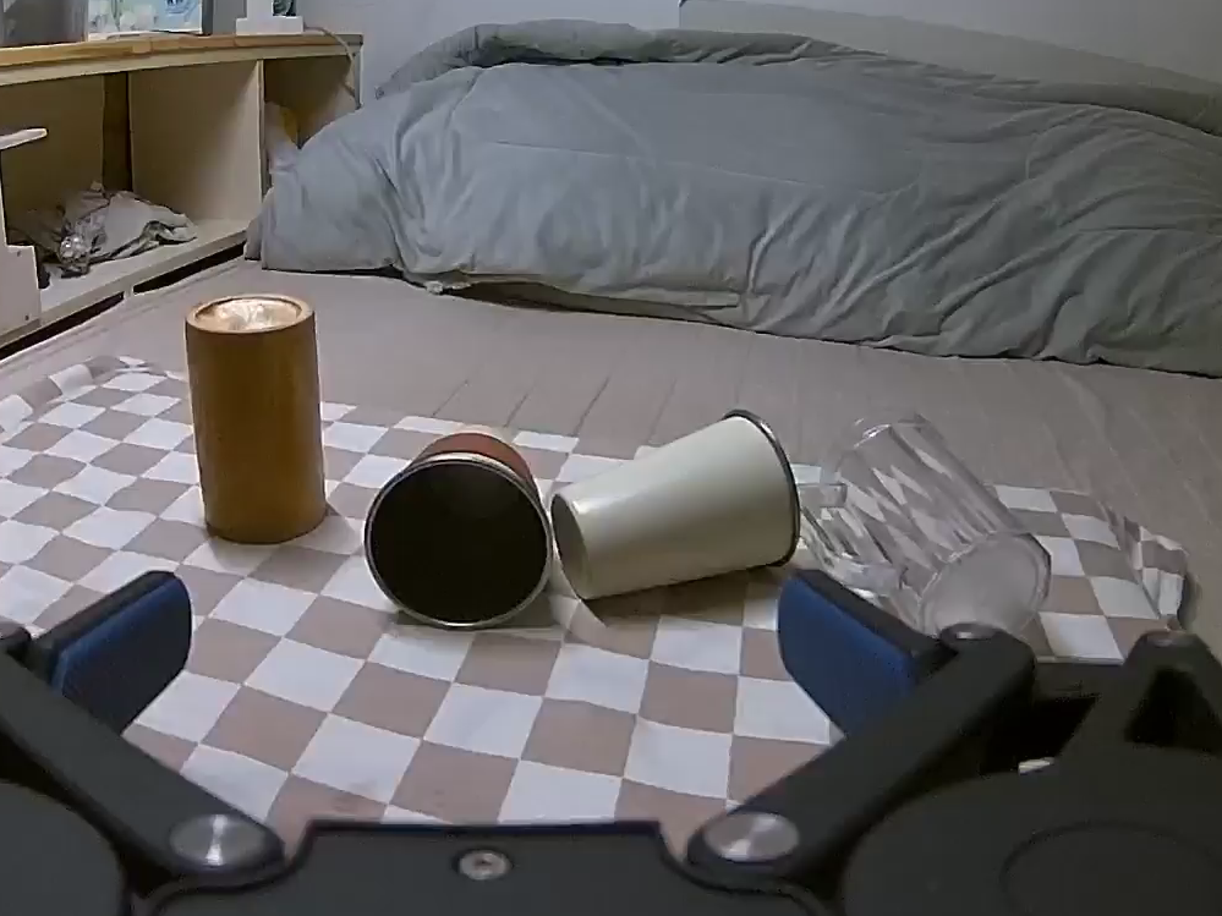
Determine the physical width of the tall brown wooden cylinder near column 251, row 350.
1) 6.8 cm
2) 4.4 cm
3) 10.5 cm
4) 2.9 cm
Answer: 1
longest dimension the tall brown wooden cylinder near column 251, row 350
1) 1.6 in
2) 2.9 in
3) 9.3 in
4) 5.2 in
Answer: 4
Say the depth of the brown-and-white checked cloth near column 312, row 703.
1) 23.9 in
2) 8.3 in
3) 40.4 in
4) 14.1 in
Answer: 4
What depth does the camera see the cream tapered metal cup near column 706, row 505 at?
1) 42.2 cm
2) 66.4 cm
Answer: 1
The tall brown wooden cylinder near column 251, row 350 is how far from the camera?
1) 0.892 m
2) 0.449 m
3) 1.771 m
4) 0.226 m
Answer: 2
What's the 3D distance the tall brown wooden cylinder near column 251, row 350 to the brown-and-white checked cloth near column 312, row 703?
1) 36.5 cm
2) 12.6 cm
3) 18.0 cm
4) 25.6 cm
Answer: 3
